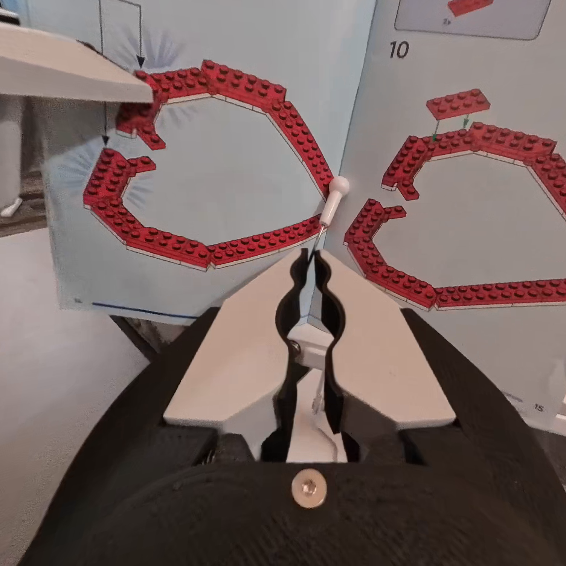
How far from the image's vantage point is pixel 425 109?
0.125m

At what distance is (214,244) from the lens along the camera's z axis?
0.473 ft

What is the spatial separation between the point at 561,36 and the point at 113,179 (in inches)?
7.12

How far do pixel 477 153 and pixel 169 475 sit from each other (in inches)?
5.93

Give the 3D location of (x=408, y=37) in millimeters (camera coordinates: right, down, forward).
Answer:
(53, -103, 121)

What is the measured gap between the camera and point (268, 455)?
27.7 centimetres

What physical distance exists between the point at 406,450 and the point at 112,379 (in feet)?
1.149

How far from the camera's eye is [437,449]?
2.24 inches

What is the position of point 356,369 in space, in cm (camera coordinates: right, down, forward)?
(1.9, 2.2, 7.5)

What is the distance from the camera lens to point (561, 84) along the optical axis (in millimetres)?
104

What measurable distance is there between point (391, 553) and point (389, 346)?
0.045 m

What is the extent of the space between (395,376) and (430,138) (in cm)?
10.9

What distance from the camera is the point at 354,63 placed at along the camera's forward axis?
130 mm

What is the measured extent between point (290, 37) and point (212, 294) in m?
0.112

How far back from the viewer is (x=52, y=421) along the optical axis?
300mm

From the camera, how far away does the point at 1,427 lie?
0.968 feet

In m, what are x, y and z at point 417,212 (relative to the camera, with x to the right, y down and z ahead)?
(0.064, -0.033, 0.135)

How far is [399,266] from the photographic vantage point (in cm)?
14.4
